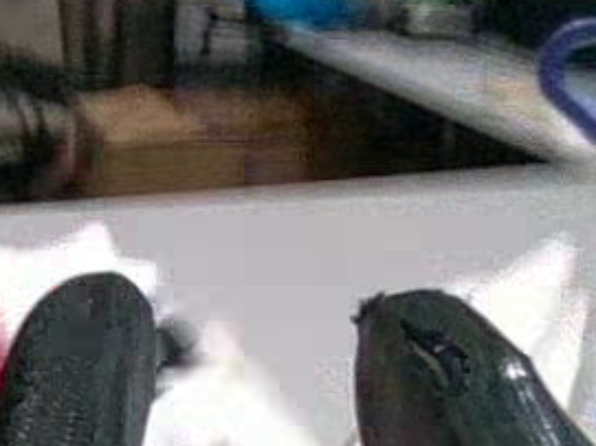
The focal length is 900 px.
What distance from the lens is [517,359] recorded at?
82 mm

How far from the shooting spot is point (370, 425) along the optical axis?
100 mm

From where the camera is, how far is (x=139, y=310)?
0.286 ft

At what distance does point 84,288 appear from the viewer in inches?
3.51

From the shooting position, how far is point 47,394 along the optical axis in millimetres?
69

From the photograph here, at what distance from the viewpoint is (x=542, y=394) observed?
0.077m

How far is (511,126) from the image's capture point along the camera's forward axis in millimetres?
1099

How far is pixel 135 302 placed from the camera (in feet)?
0.289

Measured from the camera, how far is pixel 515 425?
2.87 inches
